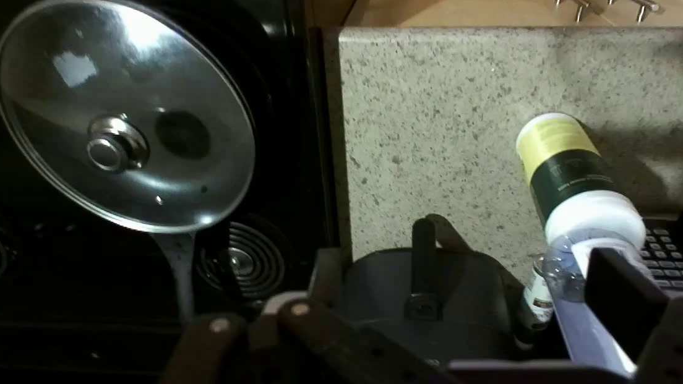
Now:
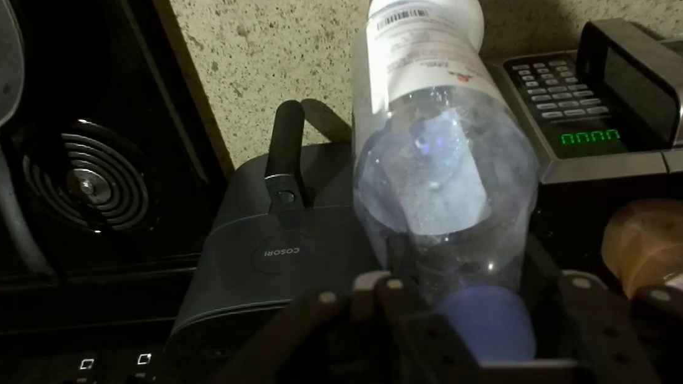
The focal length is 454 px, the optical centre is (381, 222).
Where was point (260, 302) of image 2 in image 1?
out of view
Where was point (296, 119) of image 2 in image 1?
[430, 238]
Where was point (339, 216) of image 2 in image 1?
[466, 333]
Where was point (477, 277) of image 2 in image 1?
out of view
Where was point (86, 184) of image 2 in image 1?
[234, 260]
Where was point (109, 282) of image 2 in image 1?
hidden
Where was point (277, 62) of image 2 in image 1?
[417, 184]
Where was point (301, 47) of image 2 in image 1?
[441, 177]
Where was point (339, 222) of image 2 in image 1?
[467, 340]
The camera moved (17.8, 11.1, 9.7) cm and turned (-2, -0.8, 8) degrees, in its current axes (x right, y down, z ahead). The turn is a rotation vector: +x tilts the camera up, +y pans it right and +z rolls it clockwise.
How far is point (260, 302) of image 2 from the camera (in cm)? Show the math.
Match in image 1: out of view, so can't triangulate
Estimated depth ≈ 40.0 cm
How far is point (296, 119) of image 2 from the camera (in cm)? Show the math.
Match in image 1: (430, 238)
Lens distortion: small
Corrected for the turn = (430, 238) rotated by (2, 0.8, -8) degrees = (437, 215)
Disparity in x = 437 - 296 = 141 px
Pixels from centre = 437 - 381 = 56 px
Depth = (focal length · move right - pixels from centre · move ahead) / disparity = (454 · 17.8 - 56 · 9.7) / 141 = (8081.2 - 543.2) / 141 = 7538 / 141 = 53.5 cm
